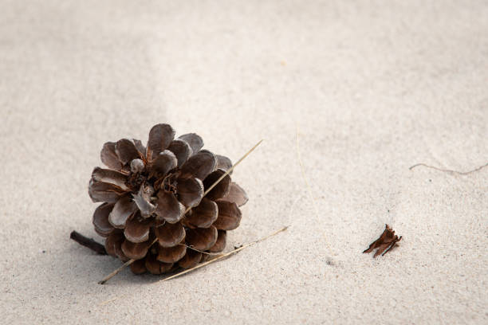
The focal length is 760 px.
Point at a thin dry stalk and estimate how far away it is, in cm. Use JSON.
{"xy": [186, 211], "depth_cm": 30.6}
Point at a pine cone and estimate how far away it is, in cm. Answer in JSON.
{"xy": [163, 201], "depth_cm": 30.7}
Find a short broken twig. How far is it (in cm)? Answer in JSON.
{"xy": [88, 243], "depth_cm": 33.6}
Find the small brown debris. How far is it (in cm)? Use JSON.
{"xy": [384, 242], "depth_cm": 31.1}
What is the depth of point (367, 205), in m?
0.34
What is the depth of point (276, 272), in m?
0.30
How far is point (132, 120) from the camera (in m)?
0.41
